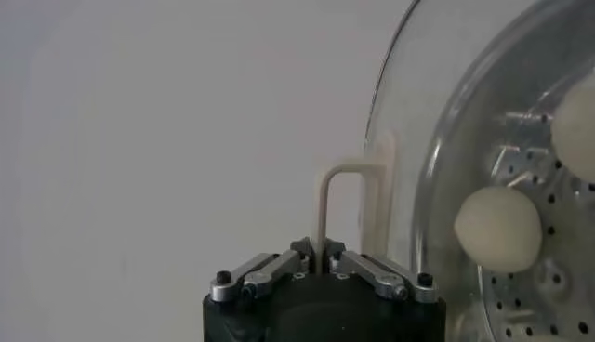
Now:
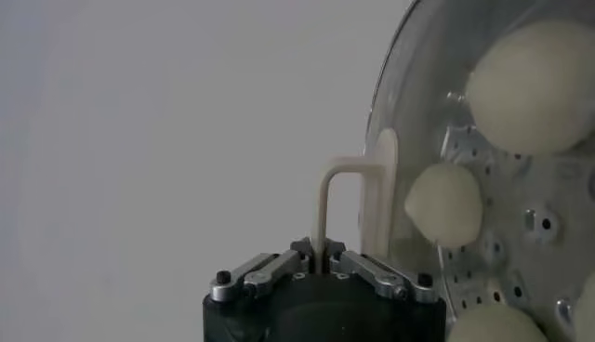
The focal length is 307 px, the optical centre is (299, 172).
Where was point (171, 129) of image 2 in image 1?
[208, 123]
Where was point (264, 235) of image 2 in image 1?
[288, 238]
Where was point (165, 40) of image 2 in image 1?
[214, 34]
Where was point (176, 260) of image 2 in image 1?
[196, 254]
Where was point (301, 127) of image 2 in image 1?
[338, 133]
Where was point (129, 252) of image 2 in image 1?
[151, 241]
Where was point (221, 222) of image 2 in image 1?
[247, 221]
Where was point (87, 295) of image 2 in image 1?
[103, 280]
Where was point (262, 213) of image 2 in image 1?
[289, 215]
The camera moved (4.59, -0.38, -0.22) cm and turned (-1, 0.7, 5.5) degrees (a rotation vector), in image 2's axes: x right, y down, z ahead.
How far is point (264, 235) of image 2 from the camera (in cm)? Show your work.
Match in image 1: (288, 238)
Lens distortion: small
Without the rotation = (288, 238) rotated by (1, -0.7, -5.5) degrees = (290, 233)
Parallax in x = 290 - 264 = 26 px
Pixels from centre = 290 - 299 = -9 px
Depth = (focal length * move right - pixels from centre * move ahead) / parallax = (307 * 4.59 - (-9) * (-0.22)) / 26 = (1409.13 - 1.98) / 26 = 1407.15 / 26 = 54.1 cm
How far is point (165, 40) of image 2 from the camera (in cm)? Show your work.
Match in image 1: (214, 34)
Lens distortion: small
Without the rotation = (214, 34) rotated by (1, -0.7, -5.5) degrees = (196, 36)
Parallax in x = 196 - 165 = 31 px
Pixels from centre = 196 - 299 = -103 px
Depth = (focal length * move right - pixels from centre * move ahead) / parallax = (307 * 4.59 - (-103) * (-0.22)) / 31 = (1409.13 - 22.66) / 31 = 1386.47 / 31 = 44.7 cm
